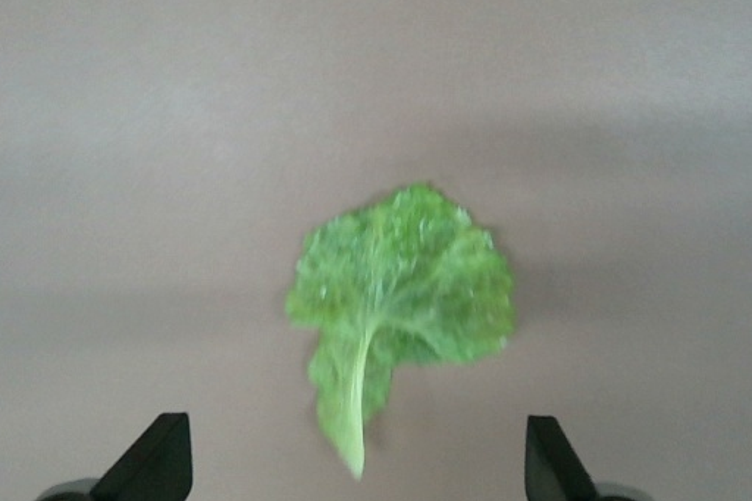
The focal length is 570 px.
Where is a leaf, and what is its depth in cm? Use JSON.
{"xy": [400, 284], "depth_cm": 32.9}
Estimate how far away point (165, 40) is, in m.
0.32
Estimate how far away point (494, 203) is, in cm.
33.5
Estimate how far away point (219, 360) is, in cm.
35.4
